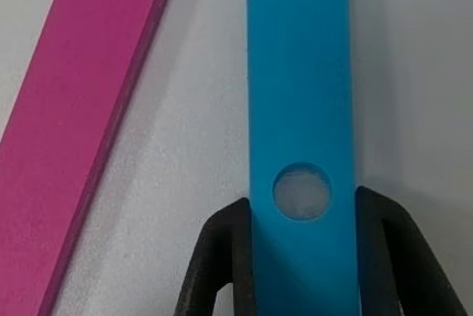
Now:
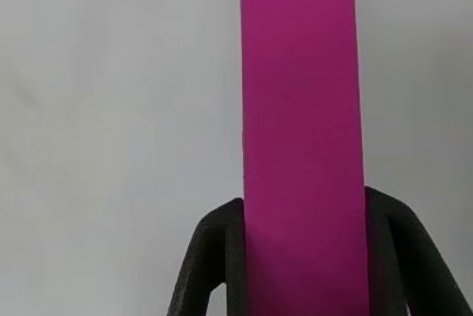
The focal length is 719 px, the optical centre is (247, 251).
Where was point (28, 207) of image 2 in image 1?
out of view
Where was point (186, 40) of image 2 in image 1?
out of view
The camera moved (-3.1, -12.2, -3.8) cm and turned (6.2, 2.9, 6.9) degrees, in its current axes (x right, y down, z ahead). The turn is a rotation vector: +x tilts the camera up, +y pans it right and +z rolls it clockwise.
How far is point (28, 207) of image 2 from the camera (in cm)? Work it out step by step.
In image 1: out of view, so can't triangulate
Estimated depth ~ 19.4 cm
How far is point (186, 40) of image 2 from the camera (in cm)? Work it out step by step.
In image 1: out of view, so can't triangulate
Estimated depth ~ 20.0 cm
